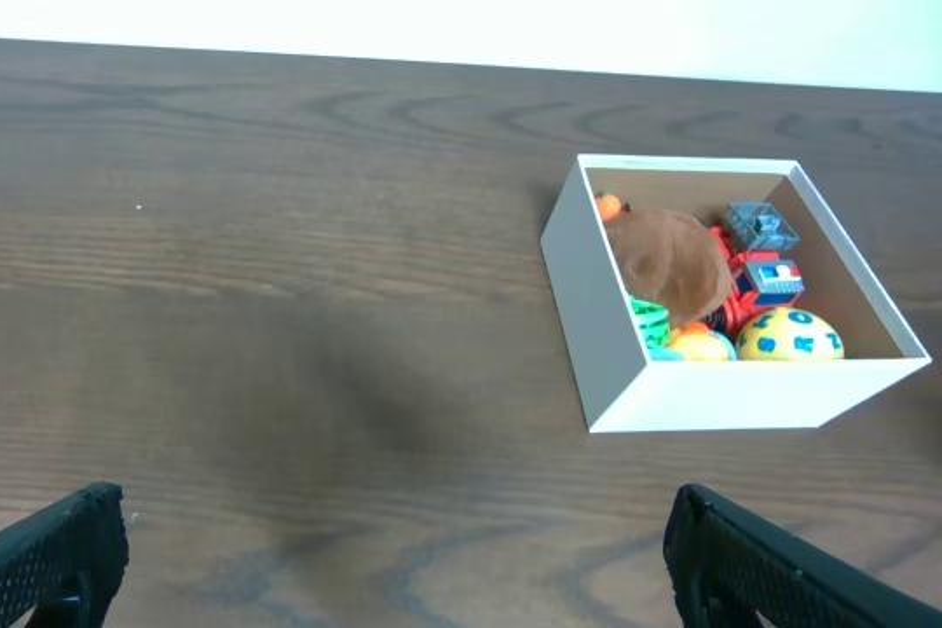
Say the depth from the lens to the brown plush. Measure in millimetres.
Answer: Approximately 407 millimetres.
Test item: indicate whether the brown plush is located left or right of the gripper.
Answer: Right.
